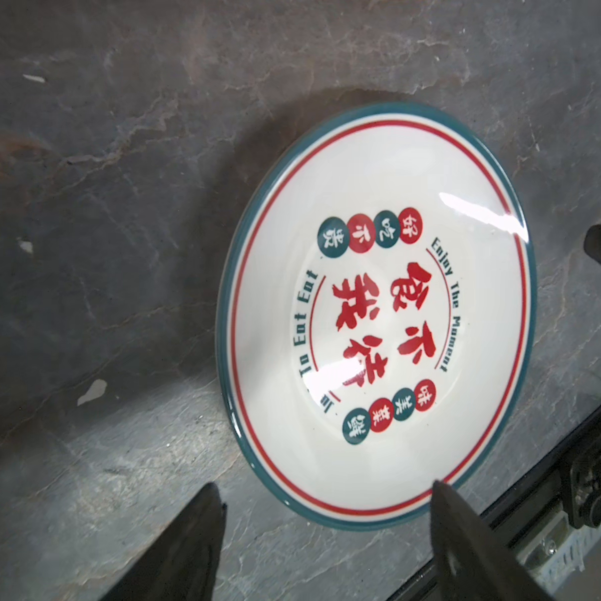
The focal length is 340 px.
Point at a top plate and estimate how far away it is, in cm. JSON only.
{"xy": [376, 303], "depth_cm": 18.3}
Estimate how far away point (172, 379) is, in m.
0.143
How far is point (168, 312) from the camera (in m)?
0.140
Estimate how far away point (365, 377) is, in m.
0.184
